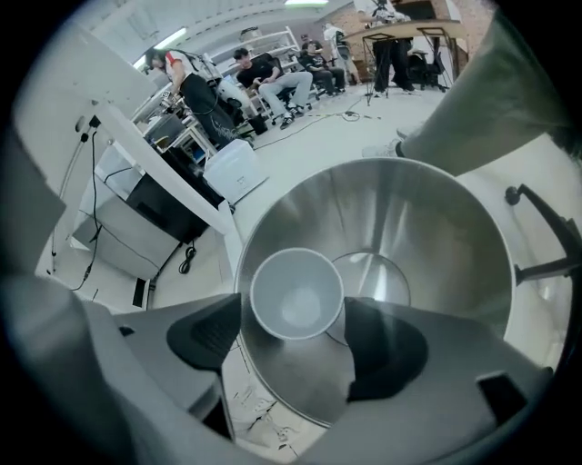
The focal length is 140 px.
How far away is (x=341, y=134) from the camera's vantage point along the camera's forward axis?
82.9 cm

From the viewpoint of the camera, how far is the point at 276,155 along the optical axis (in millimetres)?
1035

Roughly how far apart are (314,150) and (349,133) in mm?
300

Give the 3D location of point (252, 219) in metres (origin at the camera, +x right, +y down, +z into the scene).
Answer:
(-0.192, -0.067, 0.692)

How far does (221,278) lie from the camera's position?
0.56m

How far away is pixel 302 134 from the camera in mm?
1099

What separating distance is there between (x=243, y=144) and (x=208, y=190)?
13.90 inches

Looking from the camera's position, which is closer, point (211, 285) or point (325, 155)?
point (211, 285)

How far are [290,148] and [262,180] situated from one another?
429 mm

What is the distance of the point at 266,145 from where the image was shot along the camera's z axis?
131.9 cm

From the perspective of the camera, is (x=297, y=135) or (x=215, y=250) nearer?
(x=215, y=250)

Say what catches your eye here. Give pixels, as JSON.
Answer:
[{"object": "small white paper cup", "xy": [297, 295]}]

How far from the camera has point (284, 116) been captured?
1.48m

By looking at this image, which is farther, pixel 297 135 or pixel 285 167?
pixel 297 135

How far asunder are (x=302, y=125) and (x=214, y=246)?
147.0cm

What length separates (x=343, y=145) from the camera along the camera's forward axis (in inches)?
29.17

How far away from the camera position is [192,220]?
2.822 ft

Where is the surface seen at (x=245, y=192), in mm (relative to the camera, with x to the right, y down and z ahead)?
(-283, -250, 835)
